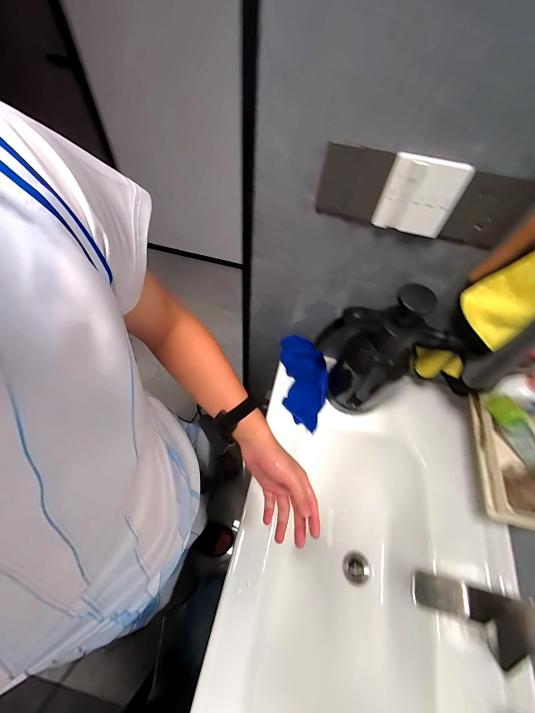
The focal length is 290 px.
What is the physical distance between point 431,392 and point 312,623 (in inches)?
21.47

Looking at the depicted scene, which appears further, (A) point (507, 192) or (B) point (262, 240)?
(B) point (262, 240)

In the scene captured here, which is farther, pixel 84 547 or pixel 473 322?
pixel 473 322

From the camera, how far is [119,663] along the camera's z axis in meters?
1.067

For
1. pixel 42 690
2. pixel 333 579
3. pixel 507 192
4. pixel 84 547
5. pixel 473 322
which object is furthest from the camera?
pixel 42 690

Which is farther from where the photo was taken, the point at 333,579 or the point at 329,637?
the point at 333,579

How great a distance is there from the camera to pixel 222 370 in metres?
0.453

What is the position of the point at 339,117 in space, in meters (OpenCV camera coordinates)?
(0.110, -0.366, 0.441)

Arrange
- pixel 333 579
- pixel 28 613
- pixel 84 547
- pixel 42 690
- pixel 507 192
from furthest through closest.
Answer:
pixel 42 690 → pixel 333 579 → pixel 507 192 → pixel 84 547 → pixel 28 613

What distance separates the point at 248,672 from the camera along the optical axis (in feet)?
1.628

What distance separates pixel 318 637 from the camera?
545 millimetres

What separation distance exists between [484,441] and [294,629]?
503 millimetres

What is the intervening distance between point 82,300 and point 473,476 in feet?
2.416

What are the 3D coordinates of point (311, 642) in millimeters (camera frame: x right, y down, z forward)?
(81, 533, 538)

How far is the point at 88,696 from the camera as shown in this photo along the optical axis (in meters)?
0.962

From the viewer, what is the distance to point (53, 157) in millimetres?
198

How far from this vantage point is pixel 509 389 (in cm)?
49.5

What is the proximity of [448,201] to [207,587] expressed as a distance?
1362 mm

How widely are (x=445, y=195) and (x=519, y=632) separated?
568 mm

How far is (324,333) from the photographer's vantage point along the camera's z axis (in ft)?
1.792

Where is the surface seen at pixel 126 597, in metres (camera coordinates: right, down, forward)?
(-0.167, 0.284, 0.340)

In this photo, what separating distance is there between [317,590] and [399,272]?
2.149 ft

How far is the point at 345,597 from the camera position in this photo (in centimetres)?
59.3
